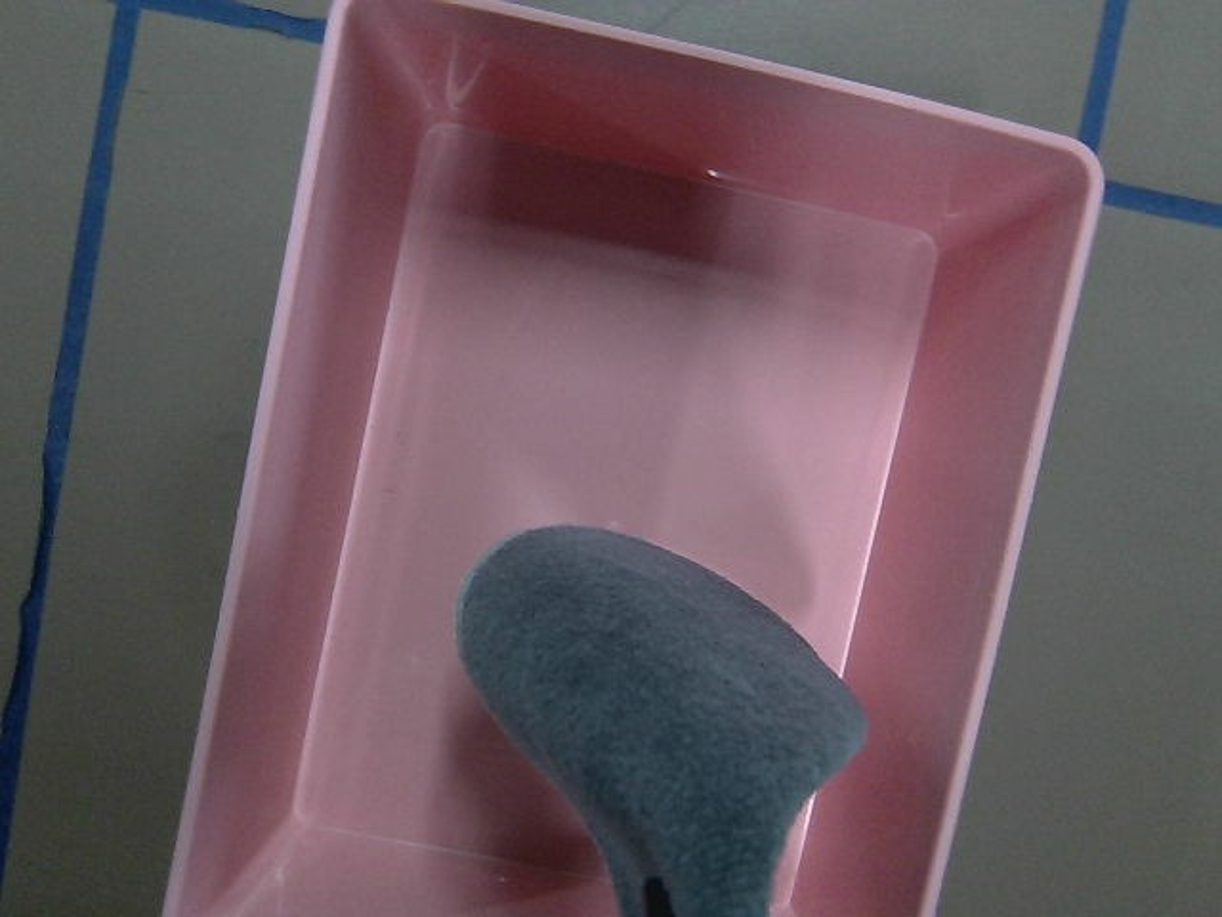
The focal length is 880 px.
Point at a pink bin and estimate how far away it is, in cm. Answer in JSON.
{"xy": [732, 310], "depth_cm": 37.5}
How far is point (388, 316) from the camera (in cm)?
36.3
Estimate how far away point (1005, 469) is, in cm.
29.1
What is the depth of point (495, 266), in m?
0.36
